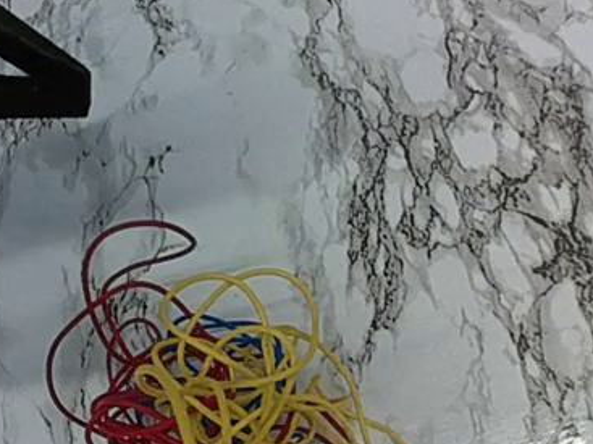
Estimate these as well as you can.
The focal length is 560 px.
Operator: Looking at this photo, what's the depth of pixel (398, 225)? Give it in mm.
Robot: 236mm
Operator: What is the Euclidean distance between pixel (448, 338) and pixel (100, 50)? Give it in mm.
Robot: 245mm
Operator: Estimate how far from the lens pixel (448, 338) is. Give it in mm.
Robot: 214mm
Operator: What depth does the camera see pixel (100, 50) at? Give it in mm.
Robot: 303mm
